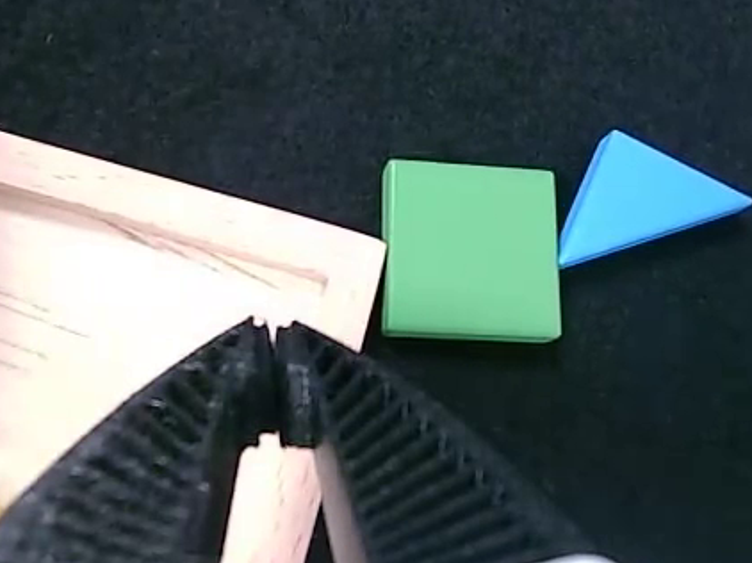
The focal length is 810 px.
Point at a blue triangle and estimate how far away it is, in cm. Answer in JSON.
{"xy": [645, 200], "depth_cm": 17.3}
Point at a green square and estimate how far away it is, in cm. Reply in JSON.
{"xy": [471, 252], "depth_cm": 16.4}
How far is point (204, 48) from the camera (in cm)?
17.8
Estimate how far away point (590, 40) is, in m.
0.190
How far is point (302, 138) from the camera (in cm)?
17.5
